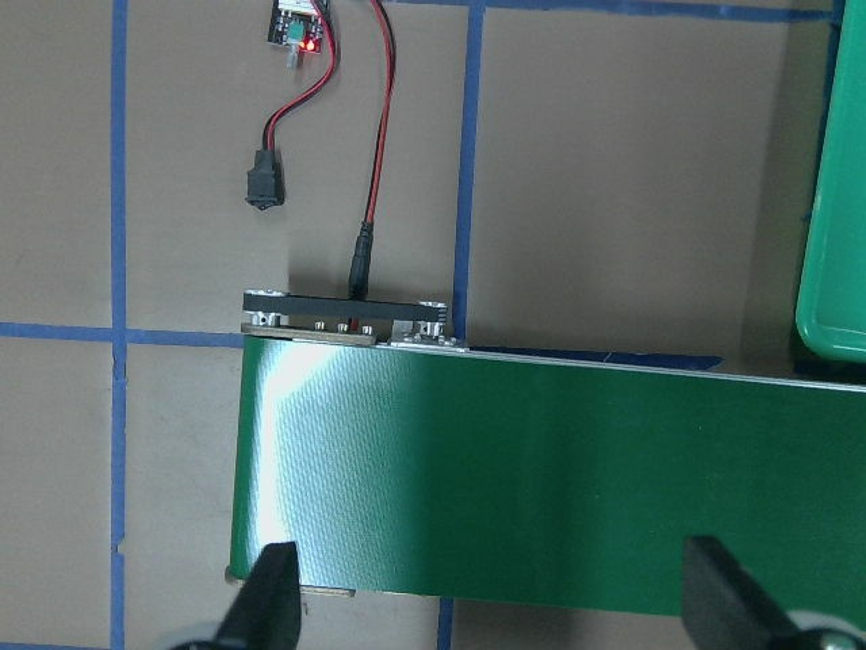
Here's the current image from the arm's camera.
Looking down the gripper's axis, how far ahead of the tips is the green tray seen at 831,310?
Looks like 281 mm.

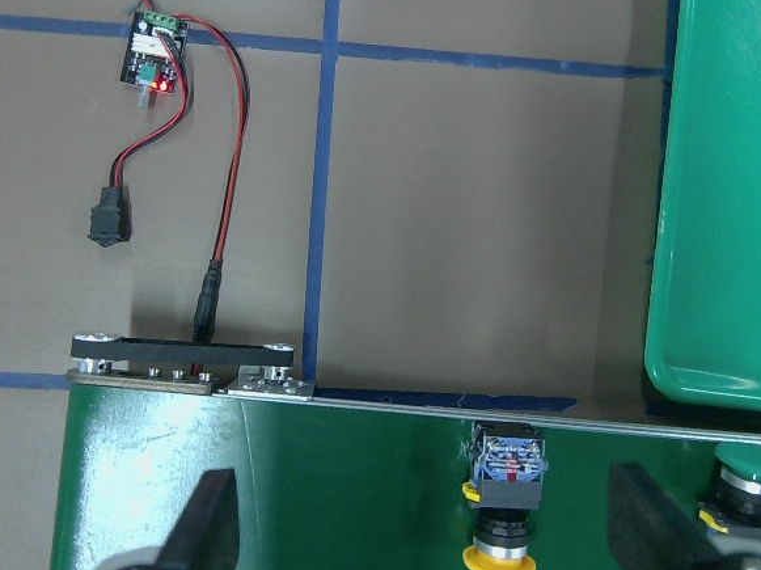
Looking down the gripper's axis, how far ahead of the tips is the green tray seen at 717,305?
Looks like 272 mm.

